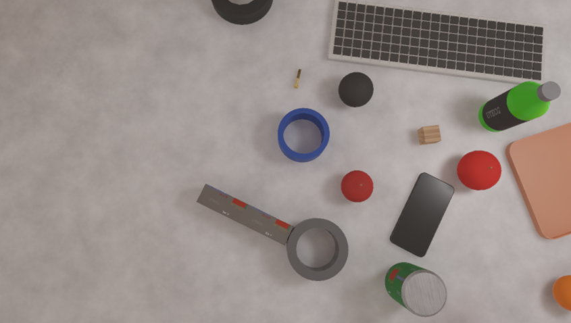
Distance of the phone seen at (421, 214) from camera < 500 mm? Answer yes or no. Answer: no
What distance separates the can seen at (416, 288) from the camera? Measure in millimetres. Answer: 633
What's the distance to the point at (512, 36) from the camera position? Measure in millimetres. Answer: 791
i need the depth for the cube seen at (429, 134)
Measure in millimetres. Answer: 748
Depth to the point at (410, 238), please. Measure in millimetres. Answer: 744
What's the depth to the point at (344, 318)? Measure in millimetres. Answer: 731
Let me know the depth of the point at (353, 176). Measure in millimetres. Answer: 716
